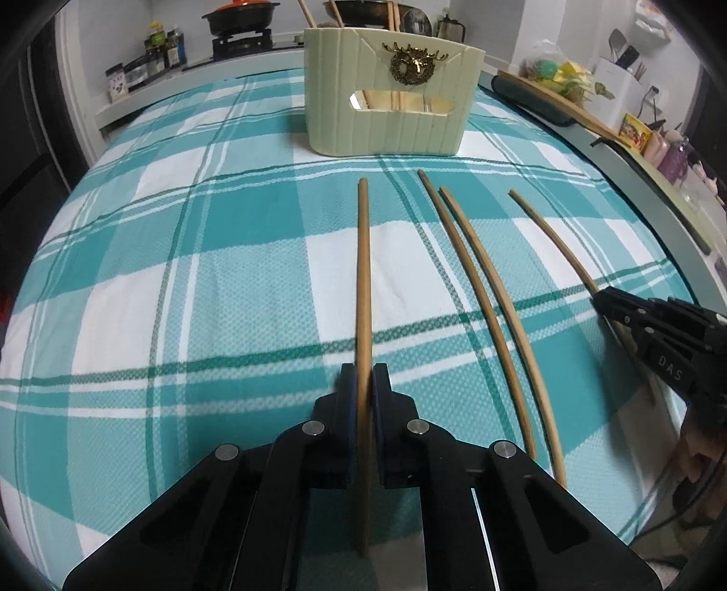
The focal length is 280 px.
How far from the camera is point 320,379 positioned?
12.5 centimetres

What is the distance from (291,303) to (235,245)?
0.062 m

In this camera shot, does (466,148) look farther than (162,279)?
Yes

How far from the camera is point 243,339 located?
133mm

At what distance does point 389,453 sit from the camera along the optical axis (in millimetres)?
66

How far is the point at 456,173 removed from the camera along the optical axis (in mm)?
238

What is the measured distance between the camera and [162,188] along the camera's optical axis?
205 millimetres

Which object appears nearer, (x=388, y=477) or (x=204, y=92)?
(x=388, y=477)

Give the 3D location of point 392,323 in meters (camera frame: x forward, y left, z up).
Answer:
(0.144, -0.016, -0.011)

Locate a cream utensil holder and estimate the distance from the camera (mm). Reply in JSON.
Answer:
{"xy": [390, 91], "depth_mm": 188}

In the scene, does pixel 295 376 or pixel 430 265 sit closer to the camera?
pixel 295 376

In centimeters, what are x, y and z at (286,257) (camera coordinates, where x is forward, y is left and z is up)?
(16.4, 4.5, 2.6)

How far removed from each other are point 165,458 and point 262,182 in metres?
0.207

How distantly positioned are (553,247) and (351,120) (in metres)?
0.204

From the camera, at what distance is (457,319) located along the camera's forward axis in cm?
14.7

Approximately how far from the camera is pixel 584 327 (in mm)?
151

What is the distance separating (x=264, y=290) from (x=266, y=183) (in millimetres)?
110

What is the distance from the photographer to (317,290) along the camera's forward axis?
0.153 m
